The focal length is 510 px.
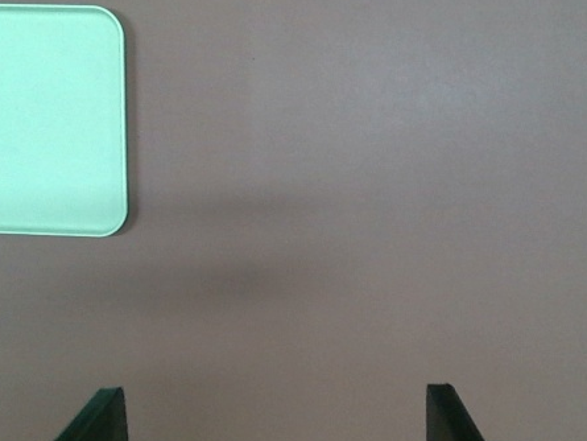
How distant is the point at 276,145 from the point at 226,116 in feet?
0.221

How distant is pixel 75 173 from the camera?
0.614 meters

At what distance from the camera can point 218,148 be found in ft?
1.973

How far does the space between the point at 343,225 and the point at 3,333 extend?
1.481 ft

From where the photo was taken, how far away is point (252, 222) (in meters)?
0.613

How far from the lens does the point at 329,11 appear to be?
1.859ft

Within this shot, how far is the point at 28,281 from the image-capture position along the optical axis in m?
0.644

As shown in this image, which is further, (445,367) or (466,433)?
(445,367)

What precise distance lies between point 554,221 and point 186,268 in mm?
442

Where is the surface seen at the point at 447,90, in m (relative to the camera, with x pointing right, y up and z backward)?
(0.176, 0.148, -0.572)

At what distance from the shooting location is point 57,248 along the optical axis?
635mm

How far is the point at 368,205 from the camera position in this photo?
601mm

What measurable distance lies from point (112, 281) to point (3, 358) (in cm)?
18.0

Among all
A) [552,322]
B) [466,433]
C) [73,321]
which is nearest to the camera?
[466,433]

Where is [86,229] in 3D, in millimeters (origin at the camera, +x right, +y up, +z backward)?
(-250, -10, -624)

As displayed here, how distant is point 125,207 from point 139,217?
1.9cm

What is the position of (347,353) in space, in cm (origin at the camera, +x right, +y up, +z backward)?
(6.7, -16.3, -63.2)

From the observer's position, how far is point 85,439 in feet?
0.409

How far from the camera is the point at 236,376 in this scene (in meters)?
0.647

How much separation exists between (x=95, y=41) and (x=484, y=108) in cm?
45.3

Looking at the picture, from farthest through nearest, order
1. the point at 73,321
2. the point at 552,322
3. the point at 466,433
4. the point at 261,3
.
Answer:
the point at 73,321, the point at 552,322, the point at 261,3, the point at 466,433

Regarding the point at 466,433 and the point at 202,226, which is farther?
the point at 202,226

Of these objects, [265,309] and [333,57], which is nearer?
[333,57]
